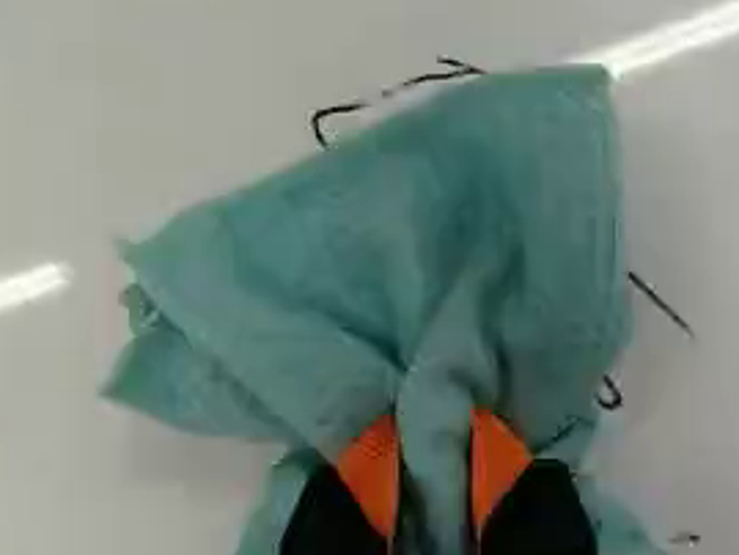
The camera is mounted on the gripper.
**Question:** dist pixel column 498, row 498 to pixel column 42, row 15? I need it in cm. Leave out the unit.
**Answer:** 24.8

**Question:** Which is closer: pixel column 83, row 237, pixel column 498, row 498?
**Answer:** pixel column 498, row 498

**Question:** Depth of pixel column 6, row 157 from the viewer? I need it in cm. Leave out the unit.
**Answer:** 25.5

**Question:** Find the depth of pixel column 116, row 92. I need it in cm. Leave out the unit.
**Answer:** 25.3

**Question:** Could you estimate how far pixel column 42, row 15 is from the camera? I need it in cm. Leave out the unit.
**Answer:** 26.5

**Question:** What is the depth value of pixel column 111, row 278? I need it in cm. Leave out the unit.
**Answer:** 23.8

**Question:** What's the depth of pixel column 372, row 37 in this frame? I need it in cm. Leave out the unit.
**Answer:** 24.1

